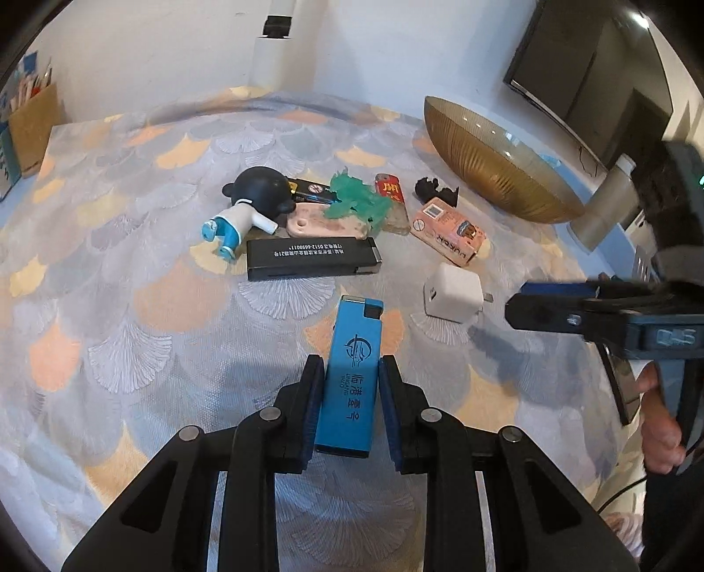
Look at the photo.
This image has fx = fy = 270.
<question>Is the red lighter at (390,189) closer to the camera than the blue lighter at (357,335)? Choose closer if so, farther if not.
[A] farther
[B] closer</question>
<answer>A</answer>
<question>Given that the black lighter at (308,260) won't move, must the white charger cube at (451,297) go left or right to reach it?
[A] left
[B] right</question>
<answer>A</answer>
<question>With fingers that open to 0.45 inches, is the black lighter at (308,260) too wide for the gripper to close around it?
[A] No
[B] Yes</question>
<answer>B</answer>
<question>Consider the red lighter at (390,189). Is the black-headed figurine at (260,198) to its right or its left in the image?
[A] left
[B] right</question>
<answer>A</answer>
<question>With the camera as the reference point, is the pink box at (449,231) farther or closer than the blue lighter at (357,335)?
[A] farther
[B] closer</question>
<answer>A</answer>
